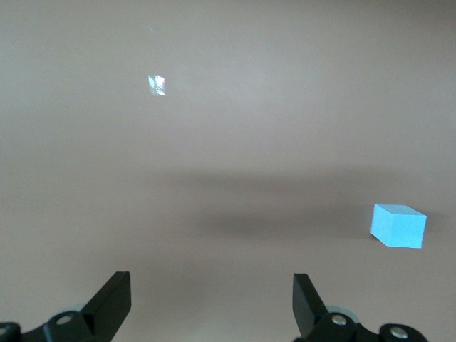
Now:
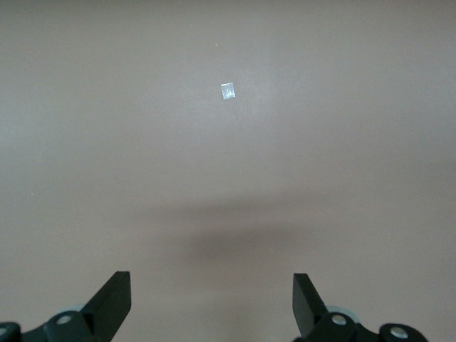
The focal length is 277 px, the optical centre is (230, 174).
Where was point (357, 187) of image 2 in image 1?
[282, 218]
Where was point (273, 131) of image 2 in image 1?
[200, 143]
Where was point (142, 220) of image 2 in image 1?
[47, 213]
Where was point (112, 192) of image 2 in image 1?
[15, 177]
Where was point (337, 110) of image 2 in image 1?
[272, 132]
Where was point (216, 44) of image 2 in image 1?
[148, 34]
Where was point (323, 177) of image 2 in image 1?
[247, 201]
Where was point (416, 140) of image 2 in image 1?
[353, 179]
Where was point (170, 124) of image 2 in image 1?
[87, 115]
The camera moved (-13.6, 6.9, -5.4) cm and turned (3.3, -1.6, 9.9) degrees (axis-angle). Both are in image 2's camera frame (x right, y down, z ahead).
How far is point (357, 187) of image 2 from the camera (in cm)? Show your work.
Same point in image 1: (282, 218)
Lens distortion: small
Without the rotation = (282, 218) rotated by (-3.3, 1.6, -9.9) degrees = (299, 224)
Shift in x = 299 - 357 = -58 px
Pixels from centre = 299 - 230 = 69 px
Depth = (focal length · move right - pixels from centre · move ahead) / shift = (277 · (-13.6) - 69 · (-5.4)) / (-58) = (-3767.2 - (-372.6)) / (-58) = -3394.6 / (-58) = 58.5 cm
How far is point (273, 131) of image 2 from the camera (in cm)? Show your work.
Same point in image 1: (200, 143)
Lens distortion: small
Without the rotation = (200, 143) rotated by (-3.3, 1.6, -9.9) degrees = (204, 164)
Shift in x = 204 - 273 = -69 px
Pixels from centre = 204 - 230 = -26 px
Depth = (focal length · move right - pixels from centre · move ahead) / shift = (277 · (-13.6) - (-26) · (-5.4)) / (-69) = (-3767.2 - 140.4) / (-69) = -3907.6 / (-69) = 56.6 cm
